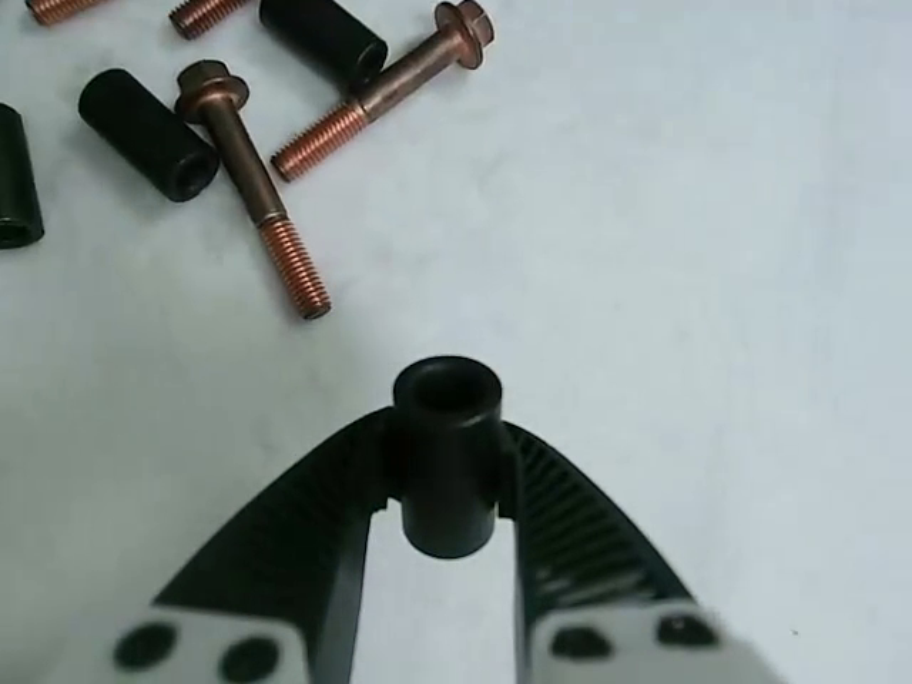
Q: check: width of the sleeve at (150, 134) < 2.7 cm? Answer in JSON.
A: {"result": true}
